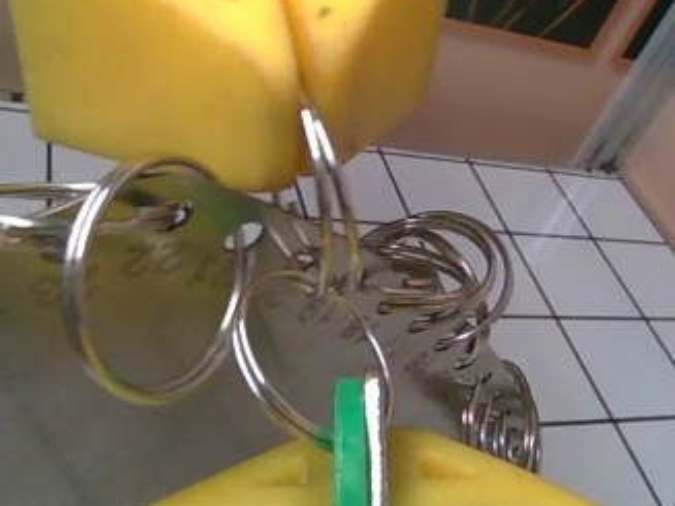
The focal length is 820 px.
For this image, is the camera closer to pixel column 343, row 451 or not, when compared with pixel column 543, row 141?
Yes

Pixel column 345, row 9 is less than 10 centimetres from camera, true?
Yes

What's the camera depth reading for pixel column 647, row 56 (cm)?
~87 centimetres

